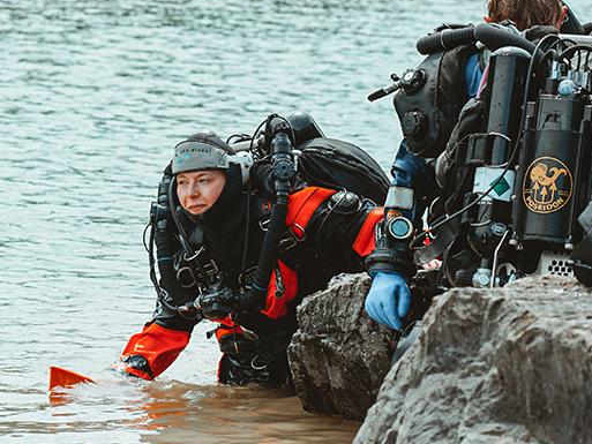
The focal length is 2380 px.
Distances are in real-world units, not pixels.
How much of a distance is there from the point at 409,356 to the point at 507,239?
68.7 inches

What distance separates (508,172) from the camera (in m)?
7.36

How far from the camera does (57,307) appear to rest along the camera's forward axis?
1431 centimetres

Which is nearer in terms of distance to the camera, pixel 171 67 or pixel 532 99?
pixel 532 99

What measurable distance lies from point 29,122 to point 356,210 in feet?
59.6

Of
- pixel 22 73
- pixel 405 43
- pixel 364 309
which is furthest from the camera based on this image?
pixel 405 43

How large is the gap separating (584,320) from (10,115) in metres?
23.5

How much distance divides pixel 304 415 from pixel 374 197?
3.92ft

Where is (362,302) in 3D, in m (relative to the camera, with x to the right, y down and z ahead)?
(0.25, 0.30, 8.95)

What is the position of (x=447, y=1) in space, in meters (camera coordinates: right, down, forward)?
(3.72, -5.43, 58.62)

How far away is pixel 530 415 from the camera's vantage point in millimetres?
4959

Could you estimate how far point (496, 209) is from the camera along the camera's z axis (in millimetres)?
7392

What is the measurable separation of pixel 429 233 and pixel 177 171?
6.91 ft

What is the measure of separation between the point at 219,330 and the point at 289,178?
0.99m

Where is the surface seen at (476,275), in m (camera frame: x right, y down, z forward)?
(0.57, 0.17, 7.50)

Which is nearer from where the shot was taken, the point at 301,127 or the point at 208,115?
the point at 301,127

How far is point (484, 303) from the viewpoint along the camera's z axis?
17.5 feet

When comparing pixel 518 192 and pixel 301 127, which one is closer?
pixel 518 192

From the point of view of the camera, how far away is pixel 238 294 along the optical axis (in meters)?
9.70

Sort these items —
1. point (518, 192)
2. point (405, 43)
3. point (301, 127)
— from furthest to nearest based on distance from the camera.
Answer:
point (405, 43) → point (301, 127) → point (518, 192)

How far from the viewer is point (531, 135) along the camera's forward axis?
23.4 ft

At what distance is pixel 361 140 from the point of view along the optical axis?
2623 centimetres

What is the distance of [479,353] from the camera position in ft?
17.6
